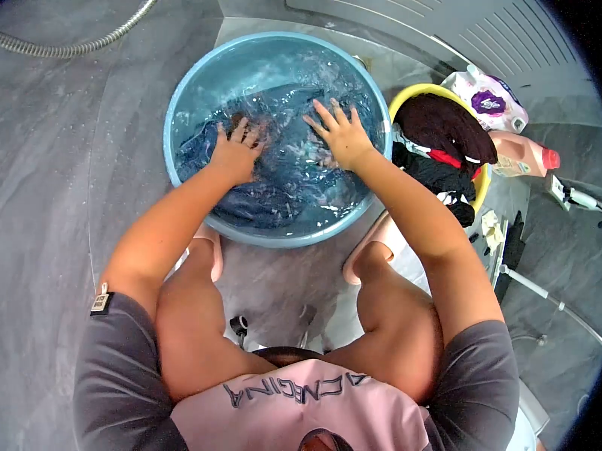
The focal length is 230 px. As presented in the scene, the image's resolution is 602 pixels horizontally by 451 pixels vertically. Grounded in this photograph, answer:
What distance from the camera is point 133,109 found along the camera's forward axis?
10.52 inches

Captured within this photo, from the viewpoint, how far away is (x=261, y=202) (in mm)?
440

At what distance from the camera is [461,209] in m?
0.483

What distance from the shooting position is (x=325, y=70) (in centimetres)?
39.9

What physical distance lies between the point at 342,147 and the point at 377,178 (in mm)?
98

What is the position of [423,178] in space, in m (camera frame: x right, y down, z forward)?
(0.298, -0.114, 0.498)

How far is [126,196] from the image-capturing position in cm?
31.5

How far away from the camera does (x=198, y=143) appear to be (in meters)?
0.401

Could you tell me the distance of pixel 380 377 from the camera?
0.195 metres

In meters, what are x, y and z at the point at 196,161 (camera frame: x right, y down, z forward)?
(-0.198, -0.127, 0.405)

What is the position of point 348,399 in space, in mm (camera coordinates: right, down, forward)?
(52, 166, 174)

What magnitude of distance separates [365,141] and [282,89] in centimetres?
19.1

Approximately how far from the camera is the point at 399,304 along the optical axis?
0.947ft

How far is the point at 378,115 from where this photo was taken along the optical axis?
16.79 inches
